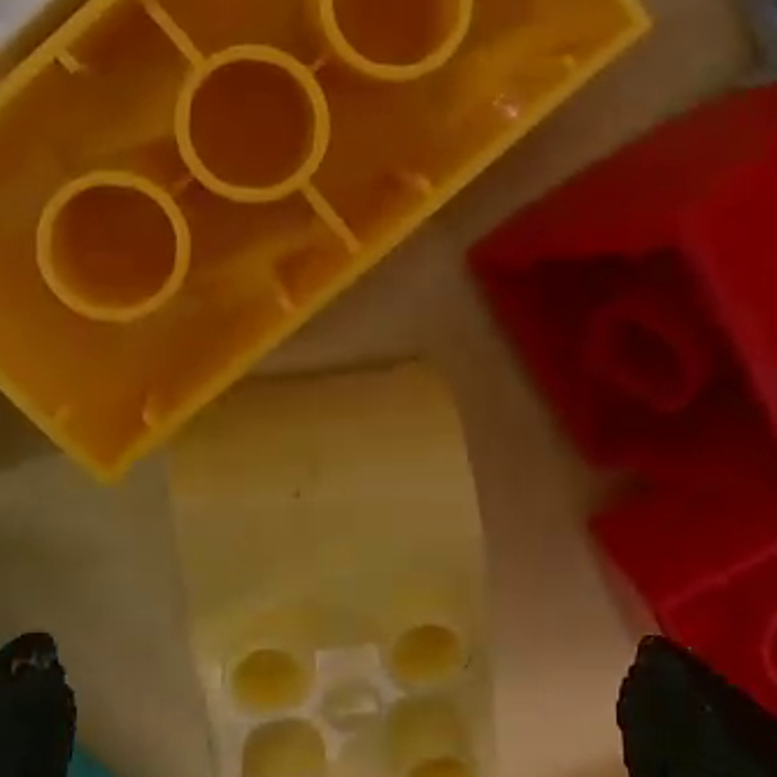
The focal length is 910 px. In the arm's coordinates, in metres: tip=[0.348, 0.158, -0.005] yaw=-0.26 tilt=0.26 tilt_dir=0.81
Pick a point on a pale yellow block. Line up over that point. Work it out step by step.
Pale yellow block: pixel (331, 585)
Where the gripper would land: (339, 672)
Error right in the image: about -0.001 m
Error up in the image: about 0.010 m
Image right, in the arm's axes = (cos(yaw), sin(yaw)) = (cos(-0.26), sin(-0.26)) = (0.966, -0.257)
Image up, in the arm's axes = (-sin(yaw), cos(yaw)) = (0.257, 0.966)
Move = error right * image right + error up * image up = -0.001 * (0.966, -0.257) + 0.010 * (0.257, 0.966) = (0.002, 0.010) m
New position = tip + move = (0.348, 0.158) + (0.002, 0.010) = (0.350, 0.168) m
Distance to move = sqrt(0.002^2 + 0.010^2) = 0.010 m
Lined up before the move (within 0.02 m)? 0.010 < 0.02, so yes
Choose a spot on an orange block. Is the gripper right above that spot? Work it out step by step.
Orange block: pixel (252, 124)
Where the gripper would land: (339, 672)
Error right in the image: about -0.008 m
Error up in the image: about 0.057 m
Image right, in the arm's axes = (cos(yaw), sin(yaw)) = (cos(-0.26), sin(-0.26)) = (0.966, -0.257)
Image up, in the arm's axes = (-sin(yaw), cos(yaw)) = (0.257, 0.966)
Move = error right * image right + error up * image up = -0.008 * (0.966, -0.257) + 0.057 * (0.257, 0.966) = (0.007, 0.057) m
New position = tip + move = (0.348, 0.158) + (0.007, 0.057) = (0.355, 0.215) m
Distance to move = sqrt(0.007^2 + 0.057^2) = 0.057 m
Lined up (within 0.02 m)? 0.057 >= 0.02, so no
